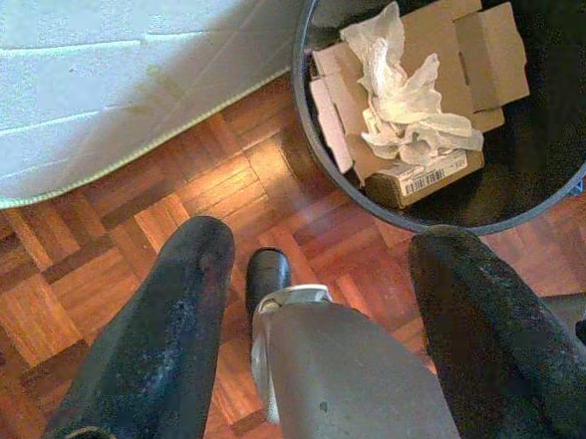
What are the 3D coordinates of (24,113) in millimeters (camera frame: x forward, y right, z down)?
(331, -219, -86)

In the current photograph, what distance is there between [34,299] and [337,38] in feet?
1.88

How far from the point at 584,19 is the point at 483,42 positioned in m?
0.08

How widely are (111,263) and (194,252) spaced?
1.958 feet

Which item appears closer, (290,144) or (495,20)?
(495,20)

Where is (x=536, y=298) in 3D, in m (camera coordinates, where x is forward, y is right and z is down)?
(0.069, 0.042, 0.014)

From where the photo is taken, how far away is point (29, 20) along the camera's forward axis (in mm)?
234

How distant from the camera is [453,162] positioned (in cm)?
45.0

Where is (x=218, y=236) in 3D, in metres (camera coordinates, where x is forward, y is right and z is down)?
(0.093, -0.017, 0.004)

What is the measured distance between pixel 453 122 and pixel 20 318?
2.191 ft

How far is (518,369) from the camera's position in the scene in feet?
0.20

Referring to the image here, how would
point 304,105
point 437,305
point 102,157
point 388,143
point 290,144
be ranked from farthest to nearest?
1. point 290,144
2. point 102,157
3. point 388,143
4. point 304,105
5. point 437,305

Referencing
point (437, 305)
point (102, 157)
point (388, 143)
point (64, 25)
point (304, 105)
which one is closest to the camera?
point (437, 305)

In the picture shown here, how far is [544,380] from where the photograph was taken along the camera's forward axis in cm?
5.7

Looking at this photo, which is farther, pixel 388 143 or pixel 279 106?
pixel 279 106

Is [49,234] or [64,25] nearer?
[64,25]

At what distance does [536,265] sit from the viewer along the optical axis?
0.67 meters

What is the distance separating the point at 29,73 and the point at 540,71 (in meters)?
0.46

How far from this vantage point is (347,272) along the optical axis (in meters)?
0.64

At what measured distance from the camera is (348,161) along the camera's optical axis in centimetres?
45.1

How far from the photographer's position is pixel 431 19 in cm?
42.2

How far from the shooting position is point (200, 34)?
0.36 m

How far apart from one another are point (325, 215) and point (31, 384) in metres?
0.52
